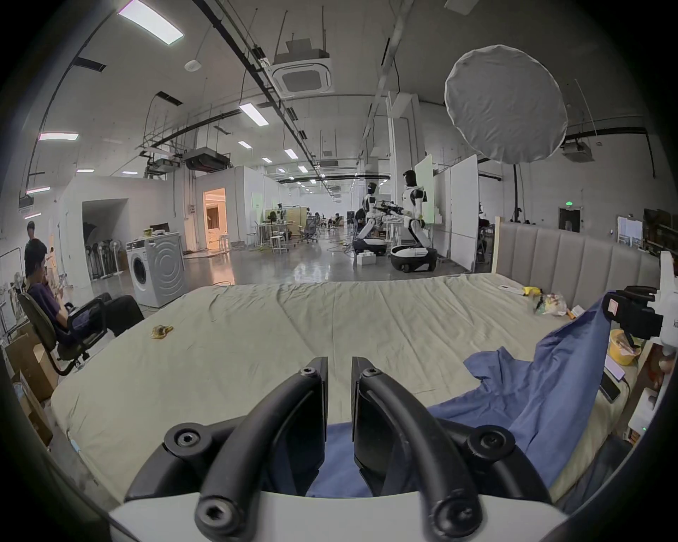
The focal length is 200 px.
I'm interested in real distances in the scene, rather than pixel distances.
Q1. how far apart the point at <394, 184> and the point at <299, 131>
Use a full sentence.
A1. distance from the point at <394, 184> to the point at <299, 131> is roughly 4.11 m

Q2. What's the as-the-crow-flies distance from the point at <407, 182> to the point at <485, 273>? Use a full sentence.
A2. A straight line from the point at <407, 182> to the point at <485, 273> would be 2.19 m long.

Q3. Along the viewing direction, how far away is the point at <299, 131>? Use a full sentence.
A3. From where the picture was taken, the point at <299, 131> is about 6.19 m away.

